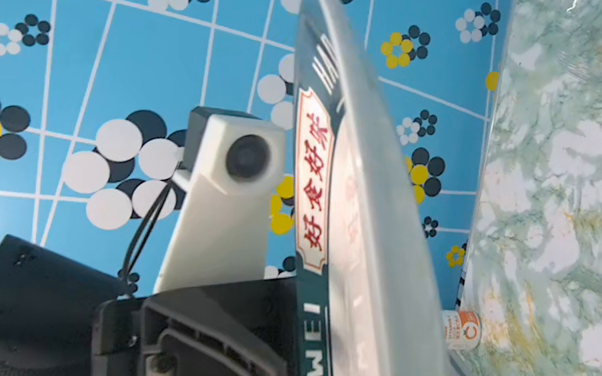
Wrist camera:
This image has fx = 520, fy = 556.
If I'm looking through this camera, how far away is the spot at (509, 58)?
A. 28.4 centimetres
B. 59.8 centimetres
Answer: B
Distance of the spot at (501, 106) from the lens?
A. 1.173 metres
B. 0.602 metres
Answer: B
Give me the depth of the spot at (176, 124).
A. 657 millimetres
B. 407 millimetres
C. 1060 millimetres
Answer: A
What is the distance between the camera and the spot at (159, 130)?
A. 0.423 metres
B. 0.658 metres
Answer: B
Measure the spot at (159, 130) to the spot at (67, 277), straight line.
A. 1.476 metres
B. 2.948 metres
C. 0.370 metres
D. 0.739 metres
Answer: C
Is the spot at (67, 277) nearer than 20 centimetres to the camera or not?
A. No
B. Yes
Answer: A
